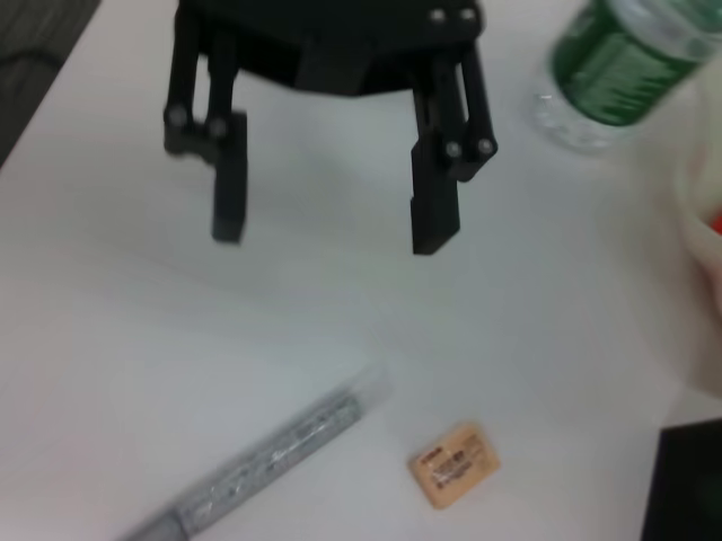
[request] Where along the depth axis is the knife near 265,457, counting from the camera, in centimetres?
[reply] ~26.1 centimeters
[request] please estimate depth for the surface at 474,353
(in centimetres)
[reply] ~30.6 centimeters
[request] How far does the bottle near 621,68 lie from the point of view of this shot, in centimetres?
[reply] ~29.9 centimeters
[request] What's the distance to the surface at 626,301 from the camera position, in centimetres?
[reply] ~33.4 centimeters
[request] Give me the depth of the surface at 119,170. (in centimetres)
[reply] ~29.6 centimeters
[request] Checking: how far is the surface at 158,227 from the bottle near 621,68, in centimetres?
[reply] ~21.1 centimeters
